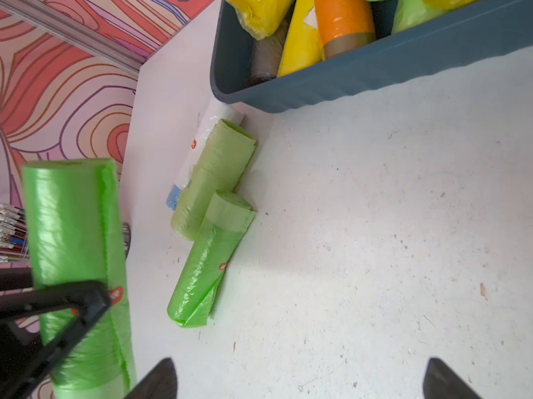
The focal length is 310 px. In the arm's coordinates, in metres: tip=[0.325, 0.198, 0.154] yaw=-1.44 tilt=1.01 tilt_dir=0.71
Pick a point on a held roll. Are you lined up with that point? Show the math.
Held roll: at (76, 232)
Spot straight below the gripper: (443, 344)
Offset right in the image ≈ -0.121 m
Offset up in the image ≈ 0.053 m
Image right, in the arm's axes = (cos(yaw), sin(yaw)) = (cos(-1.44), sin(-1.44)) = (0.130, -0.991)
Image up, in the arm's axes = (-sin(yaw), cos(yaw)) = (0.991, 0.130)
Move = offset right * image right + offset up * image up = -0.121 * (0.130, -0.991) + 0.053 * (0.991, 0.130) = (0.037, 0.127) m
New position = tip + move = (0.325, 0.198) + (0.037, 0.127) = (0.362, 0.325) m
Length of the move = sqrt(0.037^2 + 0.127^2) = 0.132 m
Lined up (within 0.02 m)? 0.132 >= 0.02, so no
